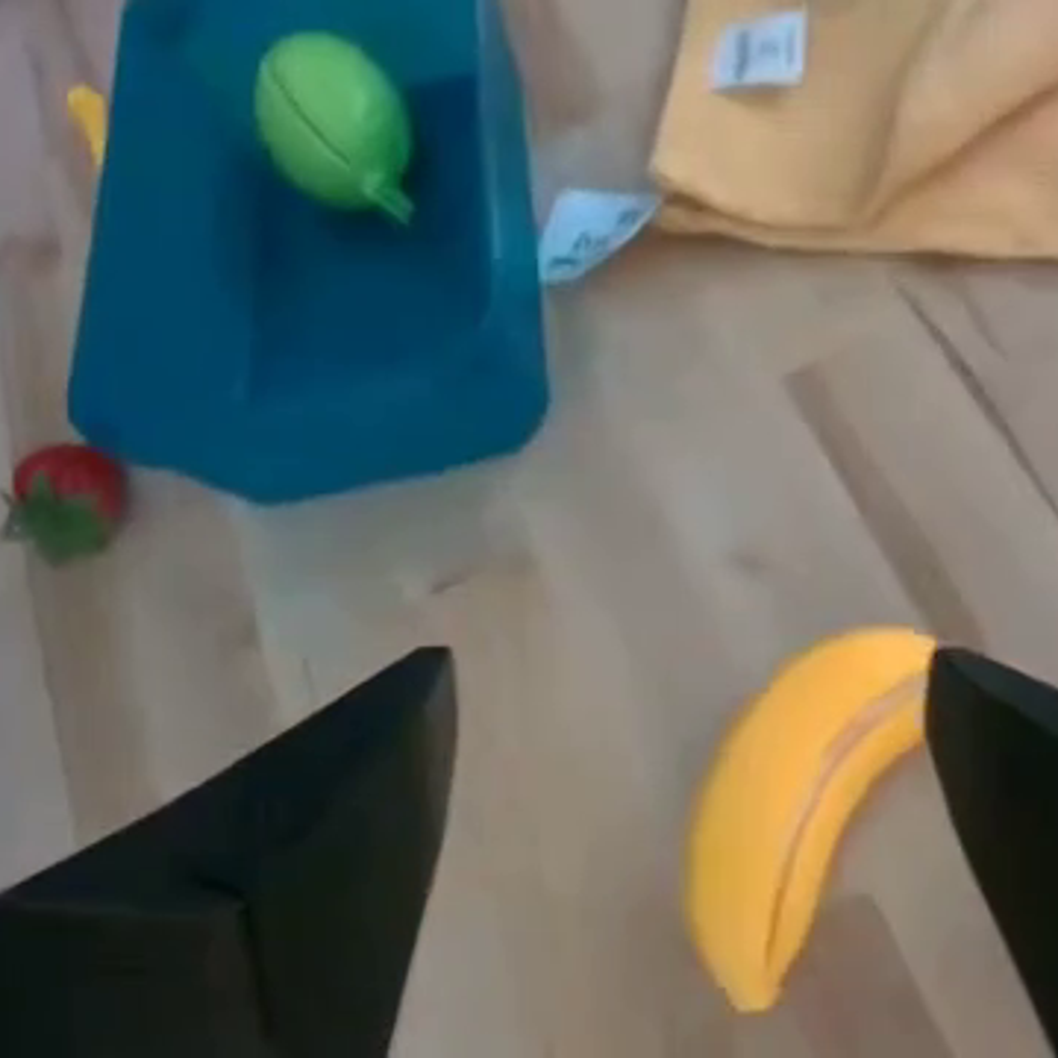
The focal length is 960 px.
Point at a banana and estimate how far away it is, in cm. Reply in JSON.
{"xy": [789, 809], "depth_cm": 20.9}
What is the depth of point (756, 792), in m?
0.211
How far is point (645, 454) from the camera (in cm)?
28.5
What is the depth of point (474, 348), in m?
0.242
